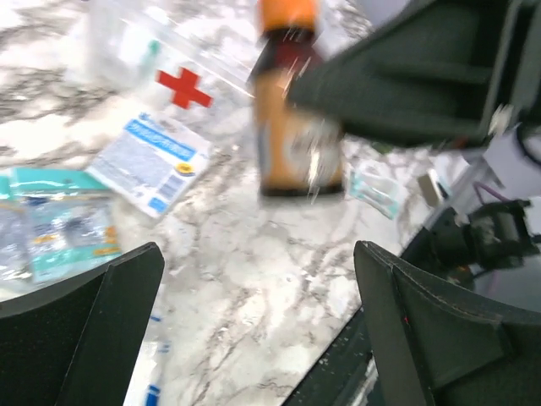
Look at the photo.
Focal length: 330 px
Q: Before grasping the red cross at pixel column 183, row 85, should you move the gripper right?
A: no
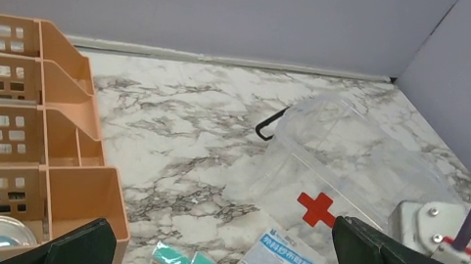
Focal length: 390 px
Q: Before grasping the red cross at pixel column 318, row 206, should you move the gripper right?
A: yes
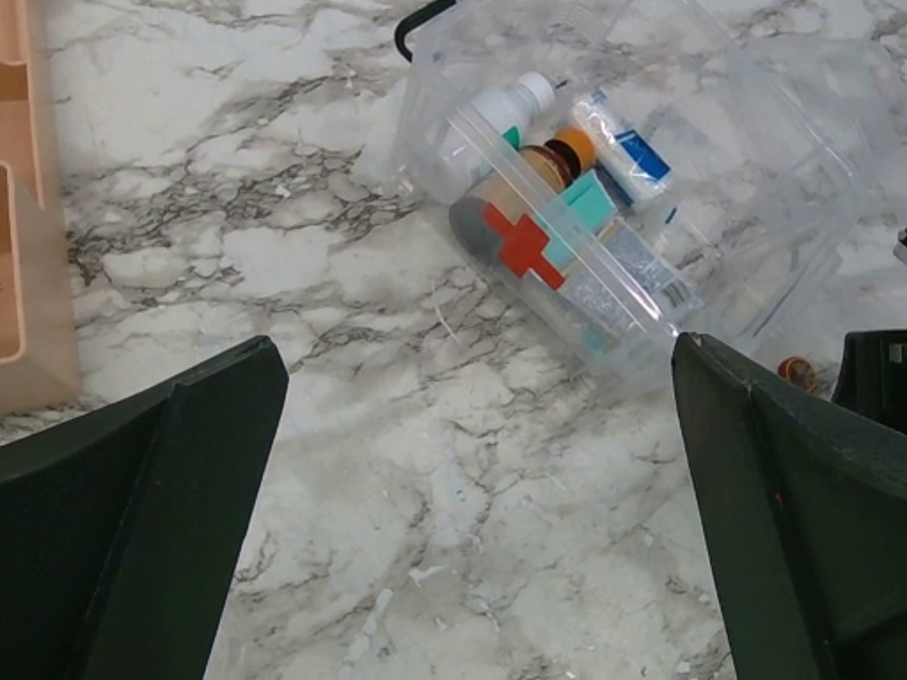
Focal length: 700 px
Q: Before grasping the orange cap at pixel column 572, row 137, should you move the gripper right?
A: yes
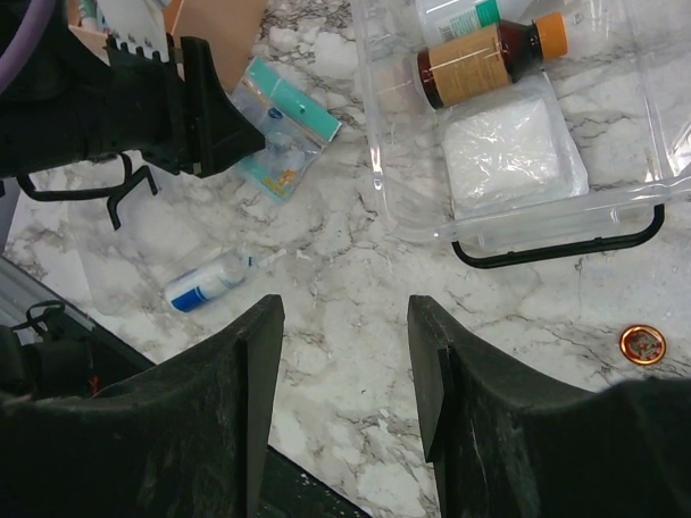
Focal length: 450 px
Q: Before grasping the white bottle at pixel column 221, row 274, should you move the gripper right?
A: no
